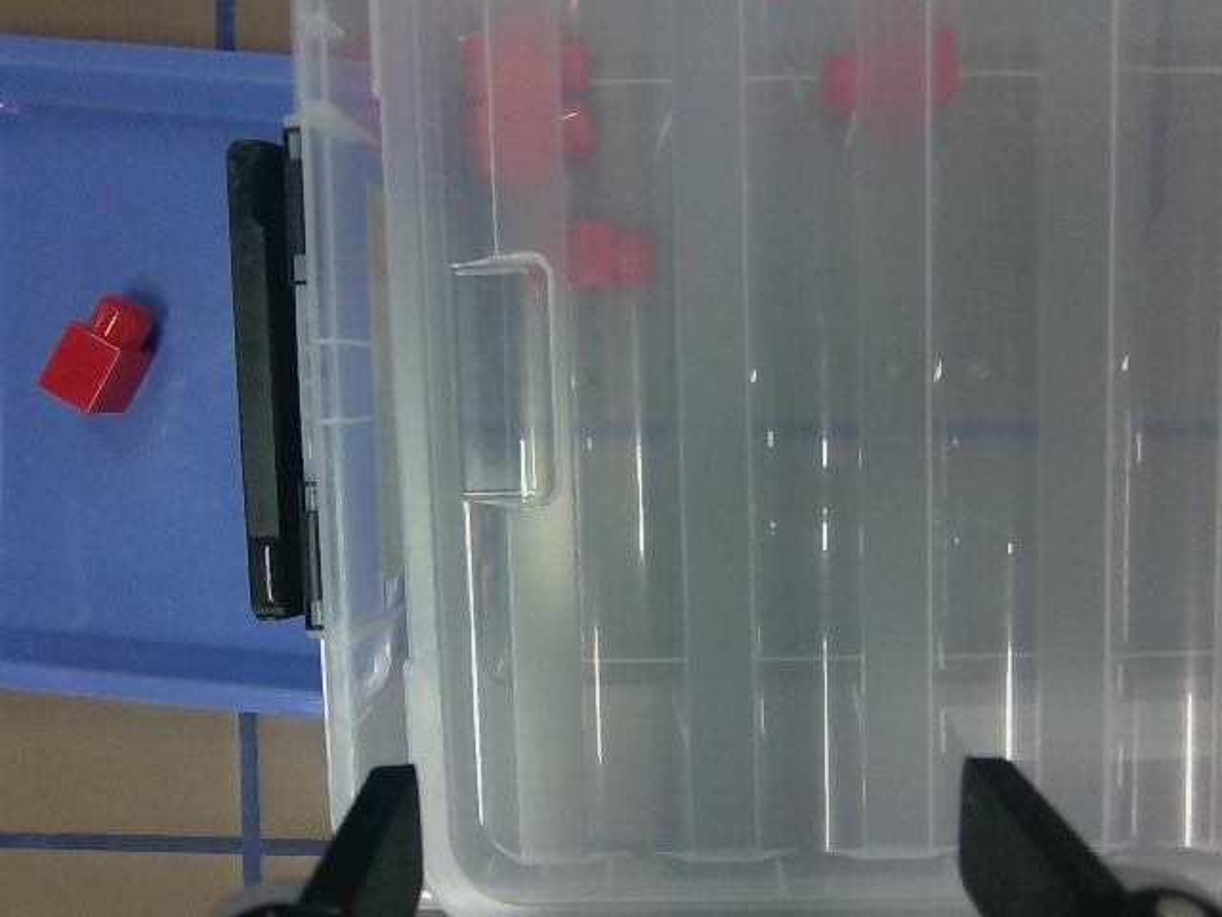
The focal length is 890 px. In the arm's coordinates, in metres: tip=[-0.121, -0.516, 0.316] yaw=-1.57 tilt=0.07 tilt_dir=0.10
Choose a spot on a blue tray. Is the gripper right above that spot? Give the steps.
Blue tray: pixel (121, 511)
Going straight down, the gripper lands at: (648, 540)
Offset right in the picture ≈ -0.287 m
Offset up in the picture ≈ 0.022 m
Picture right, in the arm's axes = (cos(yaw), sin(yaw)) = (cos(-1.57), sin(-1.57)) = (0.001, -1.000)
Picture up, in the arm's axes = (-sin(yaw), cos(yaw)) = (1.000, 0.001)
Move = offset right × picture right + offset up × picture up = -0.287 × (0.001, -1.000) + 0.022 × (1.000, 0.001) = (0.022, 0.287) m
New position = tip + move = (-0.121, -0.516) + (0.022, 0.287) = (-0.099, -0.229) m
Length of the move = √(0.022² + 0.287²) = 0.288 m
Lined up (within 0.02 m)? 0.288 ≥ 0.02, so no
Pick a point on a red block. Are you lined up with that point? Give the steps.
Red block: pixel (100, 362)
Going straight down, the gripper lands at: (648, 540)
Offset right in the picture ≈ -0.276 m
Offset up in the picture ≈ 0.101 m
Picture right, in the arm's axes = (cos(yaw), sin(yaw)) = (cos(-1.57), sin(-1.57)) = (0.001, -1.000)
Picture up, in the arm's axes = (-sin(yaw), cos(yaw)) = (1.000, 0.001)
Move = offset right × picture right + offset up × picture up = -0.276 × (0.001, -1.000) + 0.101 × (1.000, 0.001) = (0.101, 0.276) m
New position = tip + move = (-0.121, -0.516) + (0.101, 0.276) = (-0.020, -0.240) m
Length of the move = √(0.101² + 0.276²) = 0.294 m
Lined up (within 0.02 m)? 0.294 ≥ 0.02, so no
